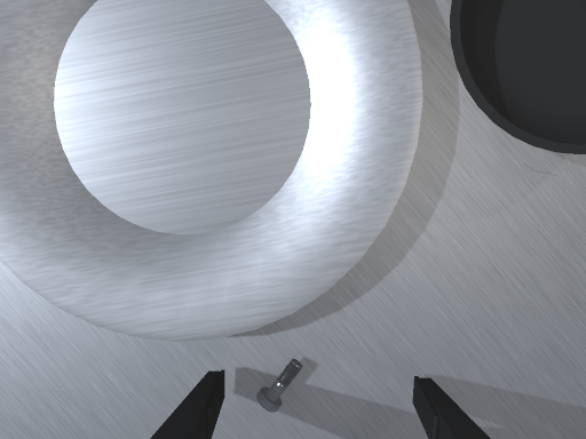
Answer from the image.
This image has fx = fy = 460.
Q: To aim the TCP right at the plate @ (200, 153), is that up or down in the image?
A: Up
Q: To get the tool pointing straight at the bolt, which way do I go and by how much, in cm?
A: 1.5 cm to the left / 0.0 cm down
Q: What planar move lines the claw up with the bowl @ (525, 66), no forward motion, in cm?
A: 6.8 cm to the right / 11.2 cm up
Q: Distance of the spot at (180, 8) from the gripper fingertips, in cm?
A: About 14.2 cm
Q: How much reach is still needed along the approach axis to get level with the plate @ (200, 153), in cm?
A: About 0.7 cm
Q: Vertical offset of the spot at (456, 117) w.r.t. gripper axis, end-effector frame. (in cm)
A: 9.7 cm up
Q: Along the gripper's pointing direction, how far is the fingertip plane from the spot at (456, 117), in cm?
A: About 0.8 cm
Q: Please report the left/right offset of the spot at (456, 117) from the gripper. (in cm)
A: 4.7 cm to the right
